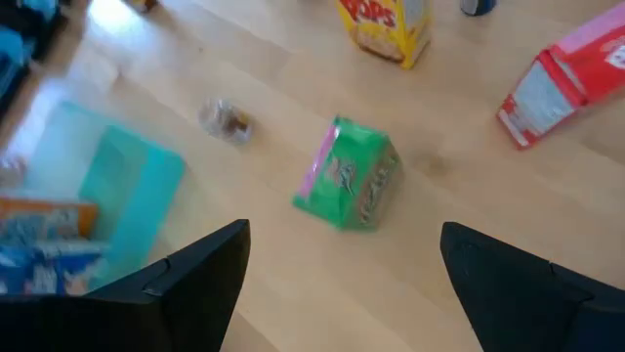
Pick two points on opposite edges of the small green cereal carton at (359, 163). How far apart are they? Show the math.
Real span: about 6.8 cm
Edges: (330, 222), (376, 130)
Span in the image = sqrt((376 - 330)^2 + (222 - 130)^2) = 103 px
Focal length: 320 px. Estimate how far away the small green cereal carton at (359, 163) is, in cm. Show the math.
Depth = focal length * real span / span in the image = 320 * 6.8 / 103 = 21.1 cm
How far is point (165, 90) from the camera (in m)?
0.437
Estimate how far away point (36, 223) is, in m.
0.381
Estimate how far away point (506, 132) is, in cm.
29.3
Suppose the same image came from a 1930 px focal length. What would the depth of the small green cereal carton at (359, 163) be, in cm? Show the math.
Depth = focal length * real span / span in the image = 1930 * 6.8 / 103 = 127.4 cm
